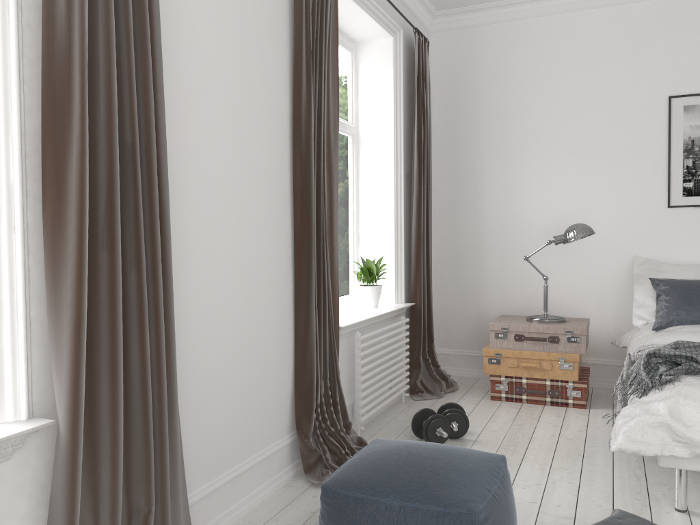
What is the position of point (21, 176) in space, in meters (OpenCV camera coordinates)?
(-0.86, -0.22, 1.58)

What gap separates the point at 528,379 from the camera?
4200 millimetres

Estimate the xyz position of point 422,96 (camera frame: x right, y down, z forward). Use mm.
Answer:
(549, -1255, 4569)

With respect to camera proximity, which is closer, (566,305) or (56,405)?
(56,405)

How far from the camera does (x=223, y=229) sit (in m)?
2.42

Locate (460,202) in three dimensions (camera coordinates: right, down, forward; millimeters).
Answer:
(922, -505, 5064)

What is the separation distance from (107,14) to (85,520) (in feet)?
4.57

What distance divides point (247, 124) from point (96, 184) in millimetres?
1004

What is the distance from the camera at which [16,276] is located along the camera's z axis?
158cm

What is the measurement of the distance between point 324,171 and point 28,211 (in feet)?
5.56

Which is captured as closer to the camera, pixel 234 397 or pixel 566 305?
pixel 234 397

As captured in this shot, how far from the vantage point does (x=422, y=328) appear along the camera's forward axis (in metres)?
4.49

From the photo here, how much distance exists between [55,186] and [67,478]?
2.48 feet

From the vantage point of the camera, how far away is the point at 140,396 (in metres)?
1.77

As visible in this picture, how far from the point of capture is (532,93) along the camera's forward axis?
189 inches

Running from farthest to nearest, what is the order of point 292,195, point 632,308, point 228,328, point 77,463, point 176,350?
1. point 632,308
2. point 292,195
3. point 228,328
4. point 176,350
5. point 77,463

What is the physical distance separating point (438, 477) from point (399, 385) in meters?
2.23

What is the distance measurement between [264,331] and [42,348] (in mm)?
1154

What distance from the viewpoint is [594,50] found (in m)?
4.61

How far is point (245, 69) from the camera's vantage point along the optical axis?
2560mm

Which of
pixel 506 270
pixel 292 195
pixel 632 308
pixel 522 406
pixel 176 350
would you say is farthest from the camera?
pixel 506 270

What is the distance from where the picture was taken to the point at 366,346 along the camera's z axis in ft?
11.7

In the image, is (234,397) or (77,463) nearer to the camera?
(77,463)
